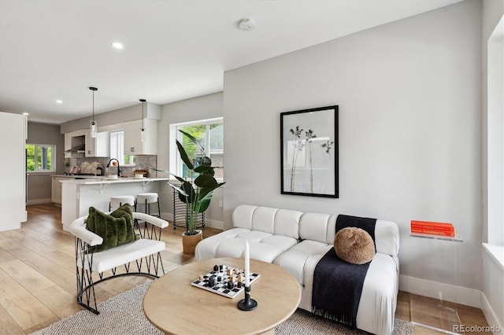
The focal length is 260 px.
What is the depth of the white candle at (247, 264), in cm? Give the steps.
Edge pixels: (246, 240), (247, 287)
Physical size ≈ 23.2 cm
Size in pixels = √((247 − 246)² + (287 − 240)²) = 47 px
Depth = focal length × physical size / size in pixels = 260 × 23.2 / 47 = 128.3 cm
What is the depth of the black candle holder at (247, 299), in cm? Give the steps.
Edge pixels: (247, 285), (247, 311)
Physical size ≈ 13.7 cm
Size in pixels = 311 − 285 = 26 px
Depth = focal length × physical size / size in pixels = 260 × 13.7 / 26 = 137.0 cm
